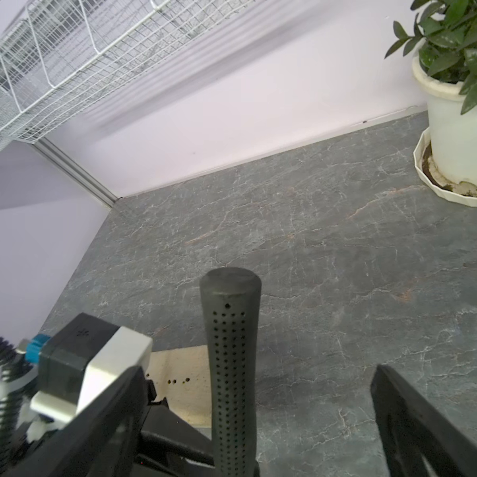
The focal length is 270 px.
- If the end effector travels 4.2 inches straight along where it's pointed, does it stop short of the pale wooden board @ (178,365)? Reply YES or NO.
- YES
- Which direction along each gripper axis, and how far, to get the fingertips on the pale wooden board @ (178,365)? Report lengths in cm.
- 10.4 centimeters to the left, then 21.5 centimeters down, then 17.9 centimeters forward
